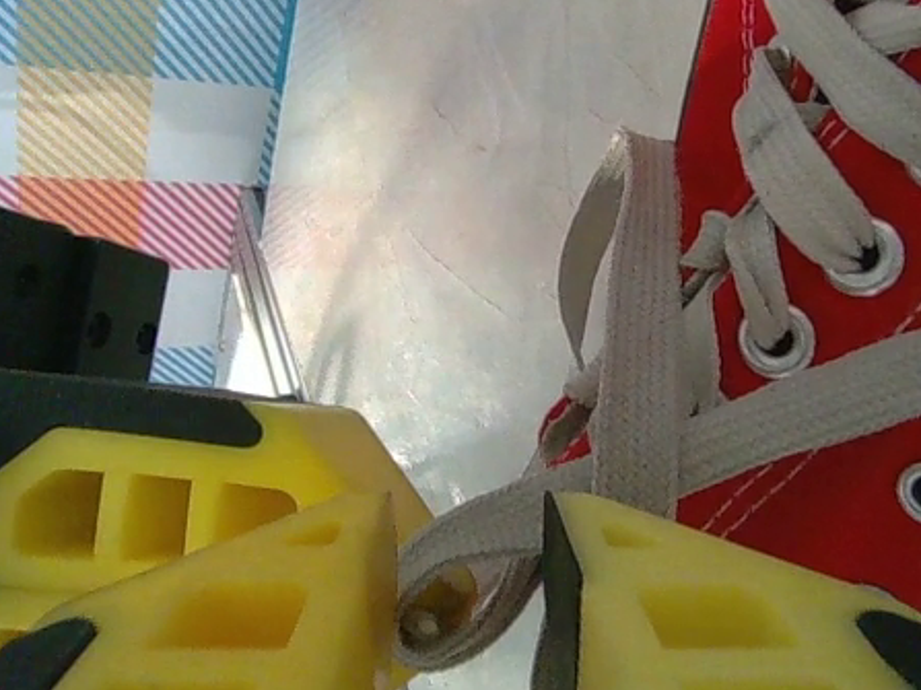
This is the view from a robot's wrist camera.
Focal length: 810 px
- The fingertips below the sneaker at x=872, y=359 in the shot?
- Yes.
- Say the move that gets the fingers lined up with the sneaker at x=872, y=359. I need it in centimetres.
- 4.7 centimetres to the right and 1.7 centimetres up in the tool frame.
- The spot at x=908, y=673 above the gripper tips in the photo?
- No.
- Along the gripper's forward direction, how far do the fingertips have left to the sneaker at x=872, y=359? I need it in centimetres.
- Roughly 1.0 centimetres ahead of the tips.
